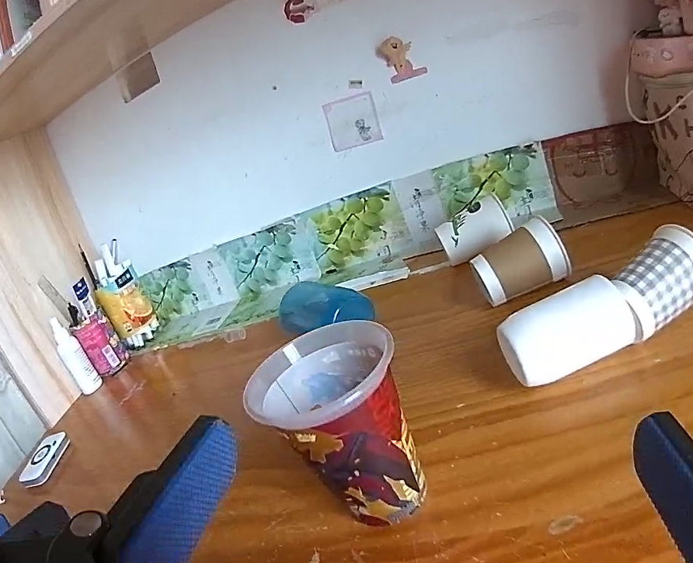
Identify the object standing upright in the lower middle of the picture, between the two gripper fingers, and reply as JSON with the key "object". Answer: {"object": "cup"}
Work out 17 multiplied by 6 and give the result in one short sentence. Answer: 17 multiplied by 6 is 102.
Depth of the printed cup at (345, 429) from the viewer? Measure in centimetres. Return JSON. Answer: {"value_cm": 23.3}
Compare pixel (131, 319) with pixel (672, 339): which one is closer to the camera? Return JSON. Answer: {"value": "pixel (672, 339)"}
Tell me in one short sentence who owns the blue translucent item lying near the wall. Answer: I can't tell who owns it from the photo.
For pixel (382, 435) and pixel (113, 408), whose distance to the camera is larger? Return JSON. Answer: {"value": "pixel (113, 408)"}
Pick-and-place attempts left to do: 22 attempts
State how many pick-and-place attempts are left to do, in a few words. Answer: 22 attempts
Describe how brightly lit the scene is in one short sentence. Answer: The scene is fairly well lit, with a bright white wall behind the desk.
